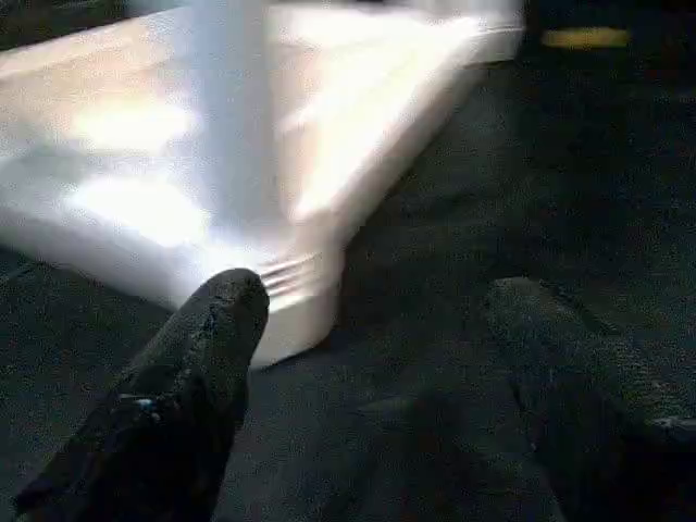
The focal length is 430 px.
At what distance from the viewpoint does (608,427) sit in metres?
0.07

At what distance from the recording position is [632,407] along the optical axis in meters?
0.06

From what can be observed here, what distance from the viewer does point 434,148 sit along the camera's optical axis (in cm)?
34.2

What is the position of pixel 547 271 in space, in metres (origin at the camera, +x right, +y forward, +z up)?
(0.107, 0.230, -0.004)

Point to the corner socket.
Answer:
(295,293)

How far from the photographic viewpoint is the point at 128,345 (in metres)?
0.19

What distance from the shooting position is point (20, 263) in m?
0.24

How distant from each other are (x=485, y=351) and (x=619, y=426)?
0.13 meters

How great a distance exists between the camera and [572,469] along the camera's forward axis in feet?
0.24

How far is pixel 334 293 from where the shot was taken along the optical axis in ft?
0.71

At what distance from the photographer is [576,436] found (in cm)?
7.2

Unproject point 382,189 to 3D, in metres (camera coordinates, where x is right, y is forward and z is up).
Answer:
(0.023, 0.291, 0.051)
